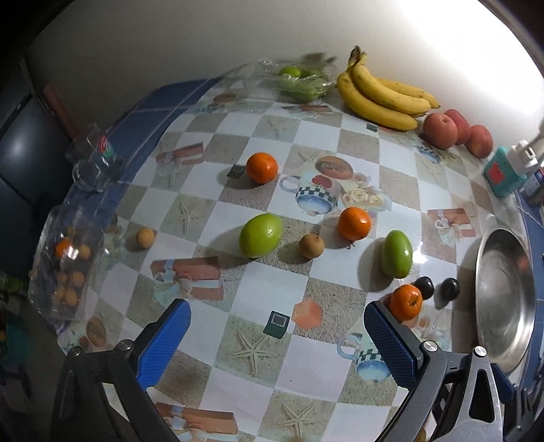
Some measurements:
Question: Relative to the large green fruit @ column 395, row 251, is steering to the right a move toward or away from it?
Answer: Toward

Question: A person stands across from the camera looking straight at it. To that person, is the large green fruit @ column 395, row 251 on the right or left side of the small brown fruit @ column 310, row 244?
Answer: Left

